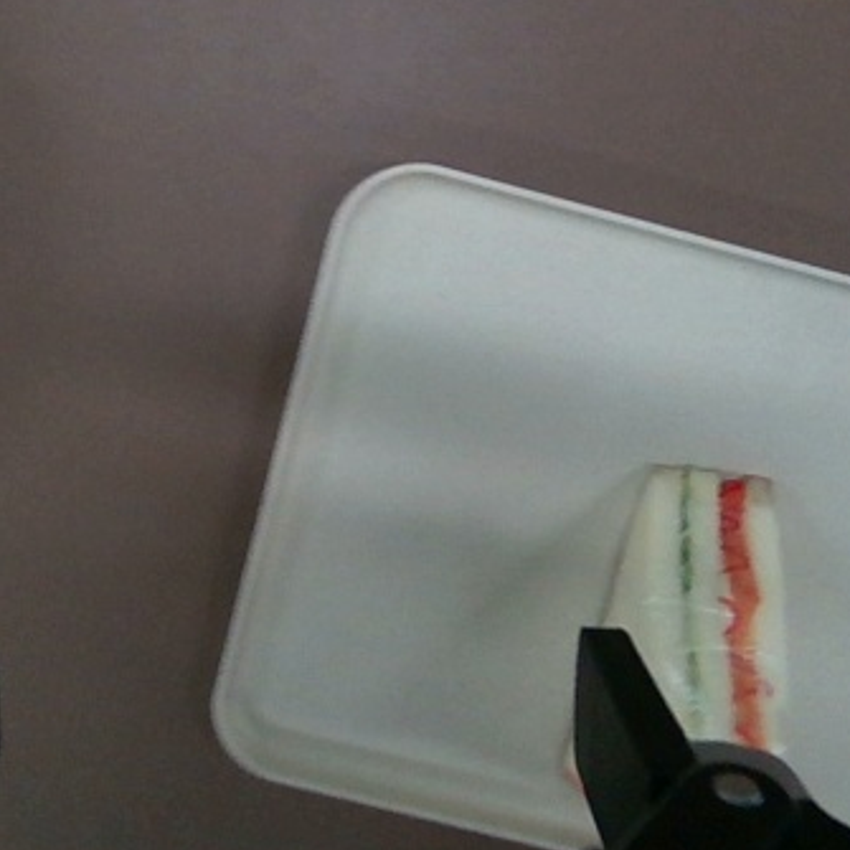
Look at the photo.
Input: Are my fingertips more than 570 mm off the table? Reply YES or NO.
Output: NO
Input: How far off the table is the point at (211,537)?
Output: ~0 mm
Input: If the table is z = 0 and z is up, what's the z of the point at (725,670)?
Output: ~63 mm
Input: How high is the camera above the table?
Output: ~385 mm
